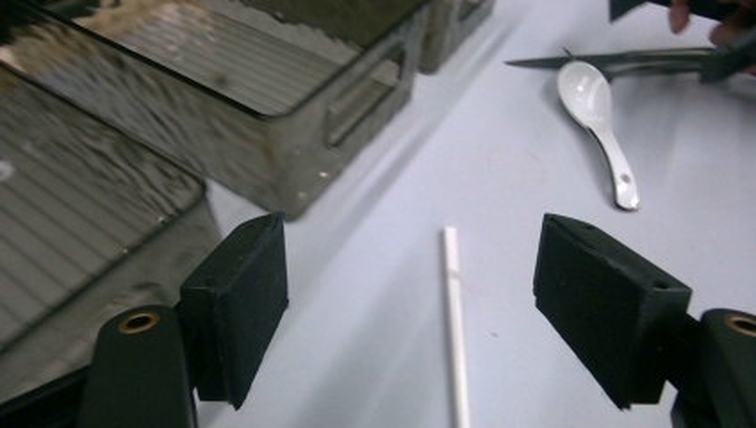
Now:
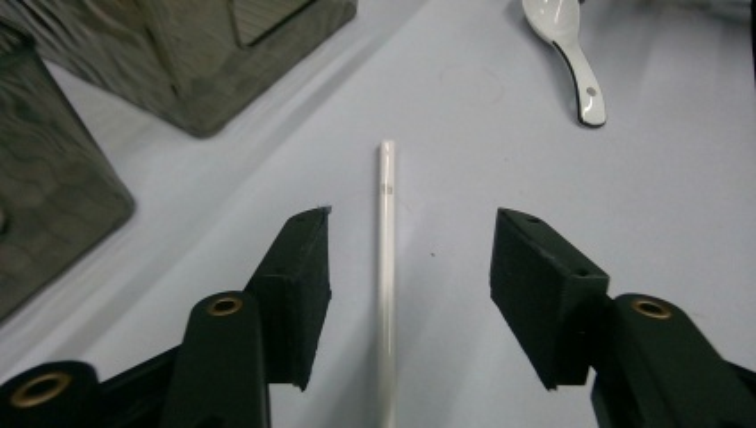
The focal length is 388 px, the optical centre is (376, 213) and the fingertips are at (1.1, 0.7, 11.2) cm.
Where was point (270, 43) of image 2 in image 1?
[348, 141]
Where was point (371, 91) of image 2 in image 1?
[430, 176]
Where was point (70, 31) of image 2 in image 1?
[188, 135]
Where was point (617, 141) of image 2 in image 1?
[651, 225]
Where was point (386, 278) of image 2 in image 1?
[458, 357]
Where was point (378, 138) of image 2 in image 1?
[441, 223]
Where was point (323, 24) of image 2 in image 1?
[386, 113]
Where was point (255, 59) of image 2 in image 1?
[337, 155]
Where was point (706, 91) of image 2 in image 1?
[730, 173]
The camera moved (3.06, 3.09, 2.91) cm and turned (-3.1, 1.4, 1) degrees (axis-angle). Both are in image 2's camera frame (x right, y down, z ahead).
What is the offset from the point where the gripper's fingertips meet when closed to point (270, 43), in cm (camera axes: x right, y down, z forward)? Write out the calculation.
In image 1: (348, 141)
Lens distortion: small
Corrected for the turn = (348, 141) rotated by (3.1, -1.4, -1) degrees = (337, 119)
Disparity in y = 119 - 43 = 76 px
Pixels from centre = 119 - 213 = -94 px
Depth = (focal length * move down - pixels from centre * move ahead) / disparity = (388 * 3.09 - (-94) * 2.91) / 76 = (1198.92 - (-273.54)) / 76 = 1472.46 / 76 = 19.4 cm
Right of the camera = (x - centre x) * depth / focal length = (270 - 376) * 19.4 / 388 = -5.3 cm
Down from the camera = (y - centre y) * depth / focal length = (43 - 213) * 19.4 / 388 = -8.5 cm
Offset = (right, down, depth) - fingertips = (-5.3, -8.5, 19.4) - (1.1, 0.7, 11.2) = (-6.4, -9.2, 8.2) cm
If I closed now, would that point be between the fingertips? no
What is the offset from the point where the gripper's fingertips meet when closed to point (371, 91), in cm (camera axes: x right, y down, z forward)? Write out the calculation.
In image 1: (430, 176)
Lens distortion: small
Corrected for the turn = (430, 176) rotated by (3.1, -1.4, -1) degrees = (420, 154)
Disparity in y = 154 - 91 = 63 px
Pixels from centre = 154 - 213 = -59 px
Depth = (focal length * move down - pixels from centre * move ahead) / disparity = (388 * 3.09 - (-59) * 2.91) / 63 = (1198.92 - (-171.69)) / 63 = 1370.61 / 63 = 21.8 cm
Right of the camera = (x - centre x) * depth / focal length = (371 - 376) * 21.8 / 388 = -0.3 cm
Down from the camera = (y - centre y) * depth / focal length = (91 - 213) * 21.8 / 388 = -6.9 cm
Offset = (right, down, depth) - fingertips = (-0.3, -6.9, 21.8) - (1.1, 0.7, 11.2) = (-1.4, -7.6, 10.6) cm
If I closed now, would that point be between the fingertips? no
